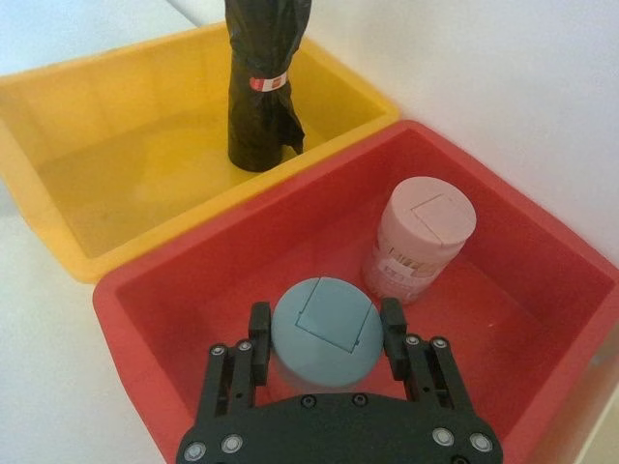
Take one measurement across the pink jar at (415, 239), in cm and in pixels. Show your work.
True span ≈ 4.5 cm
Opposite edges: (380, 222), (453, 259)
Apparent span = √((453 - 380)² + (259 - 222)²) = 82 px
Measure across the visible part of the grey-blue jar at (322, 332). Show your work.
True span ≈ 4.7 cm
Opposite edges: (271, 332), (382, 332)
Apparent span = 382 - 271 = 111 px
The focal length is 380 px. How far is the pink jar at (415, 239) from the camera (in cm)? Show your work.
Depth = focal length · true span / apparent span = 380 · 4.5 / 82 = 20.9 cm
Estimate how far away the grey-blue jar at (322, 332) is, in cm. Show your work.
Depth = focal length · true span / apparent span = 380 · 4.7 / 111 = 16.1 cm
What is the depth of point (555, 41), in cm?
19.8
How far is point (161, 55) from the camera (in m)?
0.297
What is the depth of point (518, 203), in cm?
24.0
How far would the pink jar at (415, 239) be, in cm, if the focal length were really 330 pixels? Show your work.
Depth = focal length · true span / apparent span = 330 · 4.5 / 82 = 18.1 cm
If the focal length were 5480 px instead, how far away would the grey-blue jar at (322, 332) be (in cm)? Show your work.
Depth = focal length · true span / apparent span = 5480 · 4.7 / 111 = 232.0 cm
